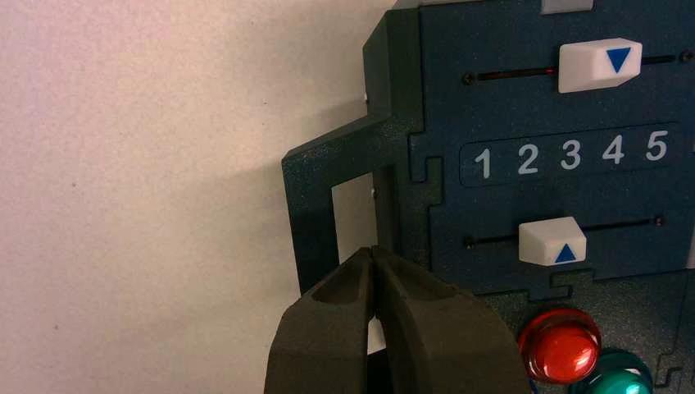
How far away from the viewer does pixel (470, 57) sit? 109 millimeters
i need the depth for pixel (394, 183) 120 millimeters
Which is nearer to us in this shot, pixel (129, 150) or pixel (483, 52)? Pixel (483, 52)
